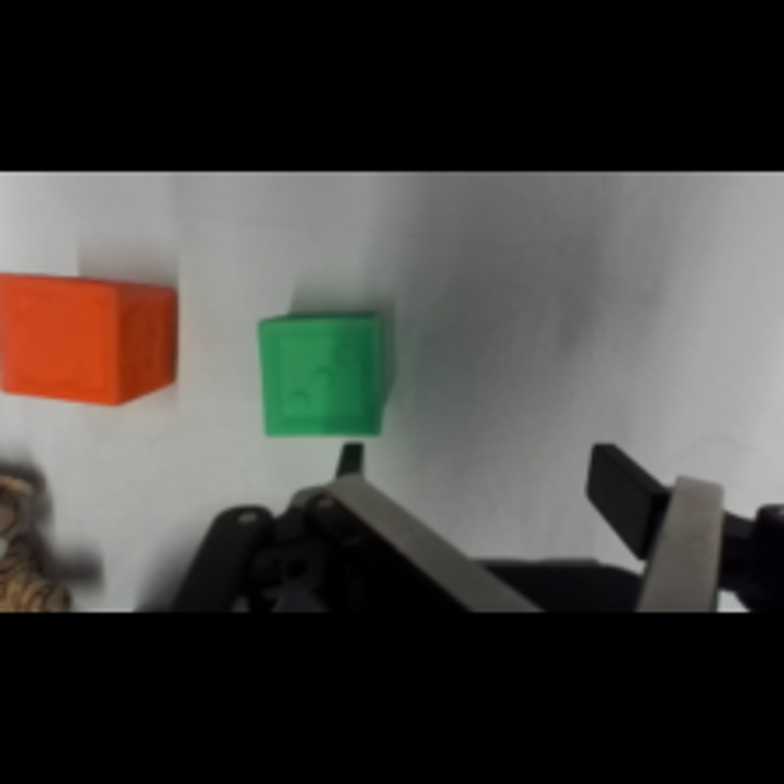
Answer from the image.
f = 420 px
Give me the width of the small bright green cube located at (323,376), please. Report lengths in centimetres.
~5.2 cm
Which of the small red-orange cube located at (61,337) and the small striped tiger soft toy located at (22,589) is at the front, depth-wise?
the small red-orange cube
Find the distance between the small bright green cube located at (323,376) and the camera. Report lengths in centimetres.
~18.4 cm
